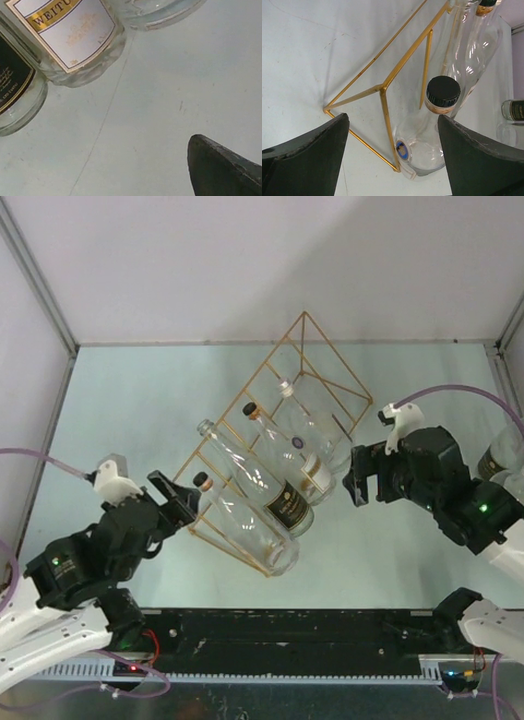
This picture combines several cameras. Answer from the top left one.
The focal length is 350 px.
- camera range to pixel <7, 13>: 249mm
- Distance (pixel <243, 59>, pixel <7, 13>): 229mm
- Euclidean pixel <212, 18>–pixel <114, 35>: 118mm
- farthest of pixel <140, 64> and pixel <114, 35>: pixel <140, 64>
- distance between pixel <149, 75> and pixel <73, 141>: 104mm
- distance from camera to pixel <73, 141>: 356mm
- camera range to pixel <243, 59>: 355mm
